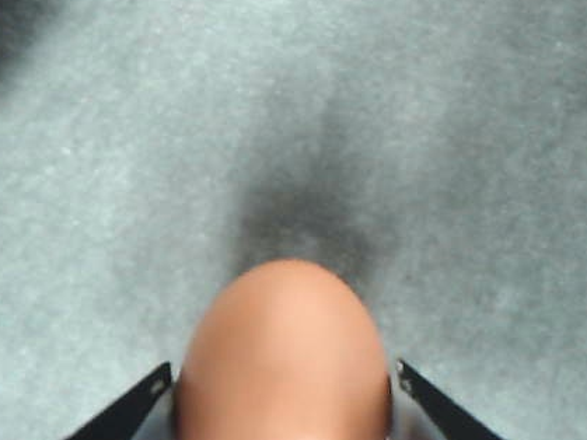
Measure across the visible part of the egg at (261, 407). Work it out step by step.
Real span ≈ 4.0 cm
Endpoints: (175, 407), (390, 407)
Apparent span = 390 - 175 = 215 px
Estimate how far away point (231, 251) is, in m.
0.15
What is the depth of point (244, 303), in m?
0.12
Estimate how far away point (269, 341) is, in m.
0.11
